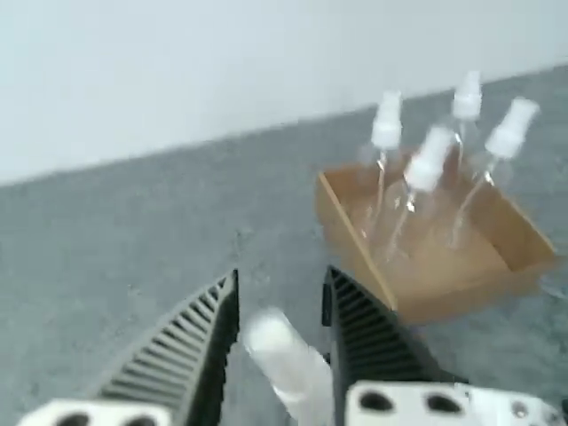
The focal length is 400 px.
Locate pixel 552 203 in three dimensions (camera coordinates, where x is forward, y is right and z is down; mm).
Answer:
(434, 292, -12)

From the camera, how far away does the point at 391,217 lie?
1.058 ft

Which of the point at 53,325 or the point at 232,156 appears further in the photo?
the point at 232,156

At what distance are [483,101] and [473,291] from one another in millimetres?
352

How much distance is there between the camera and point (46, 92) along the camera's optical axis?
0.412 meters

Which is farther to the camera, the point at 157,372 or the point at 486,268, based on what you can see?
the point at 486,268

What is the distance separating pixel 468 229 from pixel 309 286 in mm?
176

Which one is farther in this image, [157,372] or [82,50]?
[82,50]

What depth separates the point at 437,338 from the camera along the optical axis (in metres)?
0.334

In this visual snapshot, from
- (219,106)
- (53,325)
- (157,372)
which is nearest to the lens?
(157,372)

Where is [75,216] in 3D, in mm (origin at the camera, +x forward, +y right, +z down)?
(427, -219, 1)

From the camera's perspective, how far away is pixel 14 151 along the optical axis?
44.3 centimetres

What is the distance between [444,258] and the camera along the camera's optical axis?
0.386 metres

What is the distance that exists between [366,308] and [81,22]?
0.402 m

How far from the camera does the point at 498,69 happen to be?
0.587 m

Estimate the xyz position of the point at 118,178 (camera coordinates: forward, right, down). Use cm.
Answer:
(46.4, -19.0, -4.2)

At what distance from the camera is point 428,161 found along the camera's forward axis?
28.1 cm

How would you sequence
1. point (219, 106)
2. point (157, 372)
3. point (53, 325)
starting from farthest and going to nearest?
point (219, 106), point (53, 325), point (157, 372)

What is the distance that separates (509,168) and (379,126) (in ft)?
0.369

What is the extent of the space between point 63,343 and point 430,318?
30.6 centimetres

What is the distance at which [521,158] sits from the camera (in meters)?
0.483

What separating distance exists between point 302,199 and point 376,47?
0.723 ft

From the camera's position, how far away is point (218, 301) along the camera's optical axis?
107 millimetres
